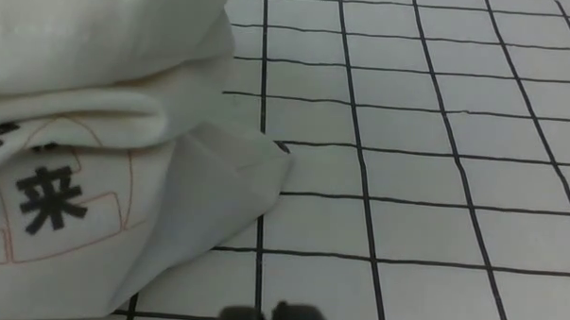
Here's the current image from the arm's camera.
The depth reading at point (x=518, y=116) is 46.7 centimetres.
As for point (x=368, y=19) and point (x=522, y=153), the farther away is point (x=368, y=19).
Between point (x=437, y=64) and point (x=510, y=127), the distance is 6.7 centimetres.
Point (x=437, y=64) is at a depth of 50.1 centimetres.
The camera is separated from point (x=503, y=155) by 43.3 centimetres.
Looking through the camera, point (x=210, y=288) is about 32.8 centimetres away.
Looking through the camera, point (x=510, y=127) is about 45.4 centimetres away.
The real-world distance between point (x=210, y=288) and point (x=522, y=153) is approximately 19.0 centimetres.
